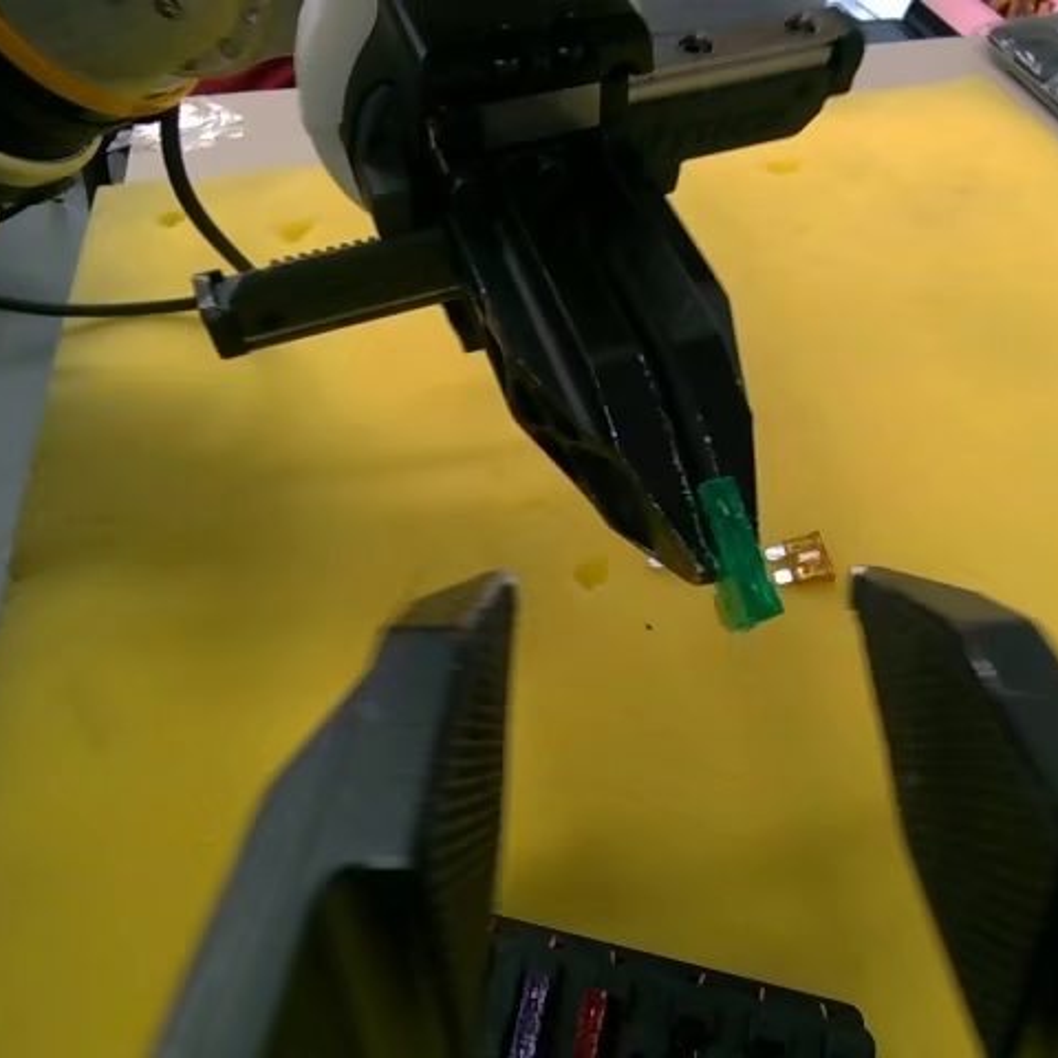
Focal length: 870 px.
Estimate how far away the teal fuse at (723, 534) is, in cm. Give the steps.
True span ≈ 2.2 cm
Opposite edges: (704, 482), (757, 625)
Span in pixels = √((757 - 704)² + (625 - 482)²) = 153 px
Depth = focal length · true span / span in pixels = 870 · 2.2 / 153 = 12.5 cm
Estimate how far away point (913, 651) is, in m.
0.086
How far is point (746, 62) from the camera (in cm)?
13.8
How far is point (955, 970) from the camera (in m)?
0.078
